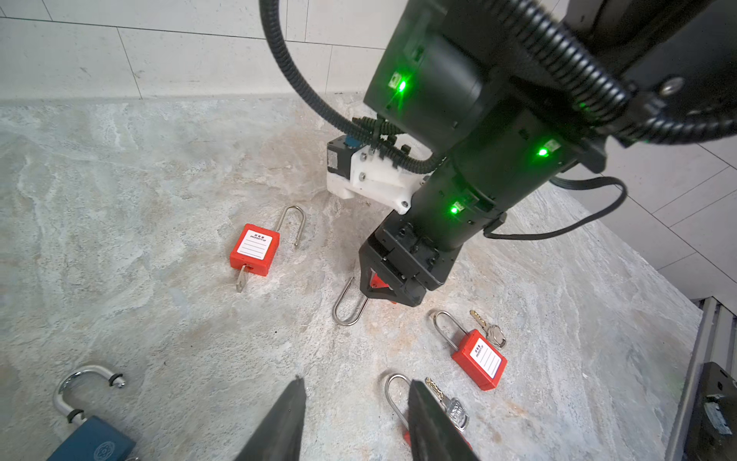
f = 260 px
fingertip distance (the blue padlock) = 20 cm
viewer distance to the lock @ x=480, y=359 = 28 cm
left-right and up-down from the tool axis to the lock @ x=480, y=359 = right by 14 cm and down by 14 cm
